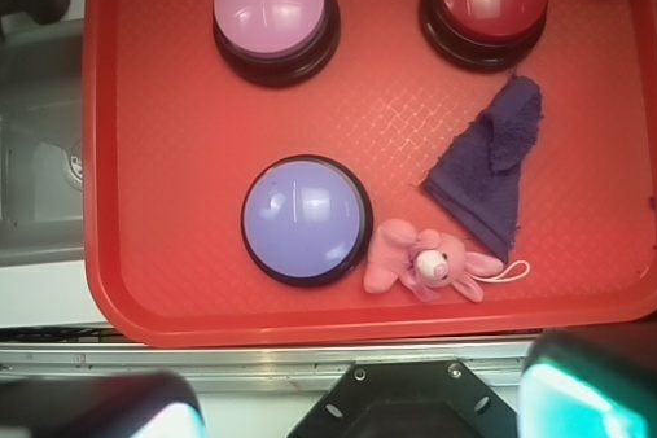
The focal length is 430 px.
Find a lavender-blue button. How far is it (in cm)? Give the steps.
Pixel: (306, 217)
Edge pixels: (242, 221), (367, 221)
Apparent span = 367 − 242 = 125 px
Real span ≈ 7.5 cm
Distance from the camera = focal length × real span ÷ apparent span = 430 × 7.5 ÷ 125 = 25.8 cm
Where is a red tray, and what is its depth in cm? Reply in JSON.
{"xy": [160, 242], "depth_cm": 28.3}
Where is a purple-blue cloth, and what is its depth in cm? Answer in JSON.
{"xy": [490, 167], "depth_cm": 27.5}
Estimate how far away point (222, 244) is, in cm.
28.4
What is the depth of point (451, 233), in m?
0.29
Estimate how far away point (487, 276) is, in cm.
28.5
